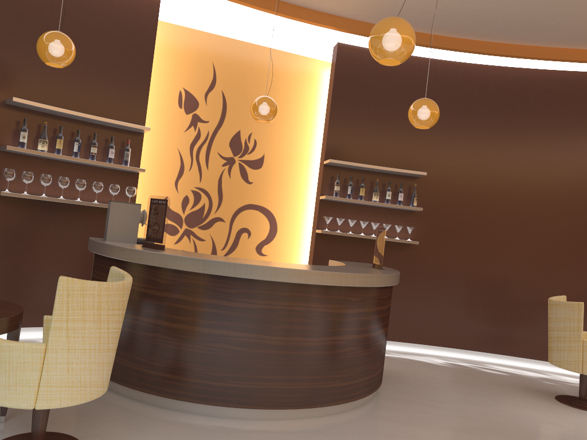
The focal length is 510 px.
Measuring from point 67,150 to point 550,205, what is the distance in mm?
5726

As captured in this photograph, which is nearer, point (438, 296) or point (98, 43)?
point (98, 43)

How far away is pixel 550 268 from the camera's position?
6.42 m

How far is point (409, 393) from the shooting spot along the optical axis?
4.69m

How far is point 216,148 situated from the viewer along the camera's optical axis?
669 centimetres

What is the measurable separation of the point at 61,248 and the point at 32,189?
2.15 feet

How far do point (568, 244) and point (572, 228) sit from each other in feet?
0.69

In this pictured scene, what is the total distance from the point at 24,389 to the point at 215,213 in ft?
14.2

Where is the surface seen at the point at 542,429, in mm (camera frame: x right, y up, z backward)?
(2014, -1698, -4121)

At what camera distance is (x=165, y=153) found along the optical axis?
646 centimetres

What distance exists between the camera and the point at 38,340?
16.4 ft

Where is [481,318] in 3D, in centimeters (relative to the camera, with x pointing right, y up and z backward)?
(241, -126, -652)

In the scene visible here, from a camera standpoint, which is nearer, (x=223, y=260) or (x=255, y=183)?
(x=223, y=260)

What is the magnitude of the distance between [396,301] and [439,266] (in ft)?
2.37

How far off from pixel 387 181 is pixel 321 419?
139 inches

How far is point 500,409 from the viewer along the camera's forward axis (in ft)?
14.8

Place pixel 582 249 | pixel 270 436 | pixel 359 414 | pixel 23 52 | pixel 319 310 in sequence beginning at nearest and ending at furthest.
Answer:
1. pixel 270 436
2. pixel 319 310
3. pixel 359 414
4. pixel 23 52
5. pixel 582 249

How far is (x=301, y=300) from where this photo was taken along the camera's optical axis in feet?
12.0

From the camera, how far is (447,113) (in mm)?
6602

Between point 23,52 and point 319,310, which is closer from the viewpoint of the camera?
point 319,310

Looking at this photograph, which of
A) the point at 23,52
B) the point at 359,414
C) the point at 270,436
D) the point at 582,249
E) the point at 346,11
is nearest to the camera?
the point at 270,436

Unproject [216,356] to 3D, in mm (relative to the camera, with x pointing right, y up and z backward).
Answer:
(-534, -951, -3549)

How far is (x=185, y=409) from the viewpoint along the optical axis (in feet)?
11.8
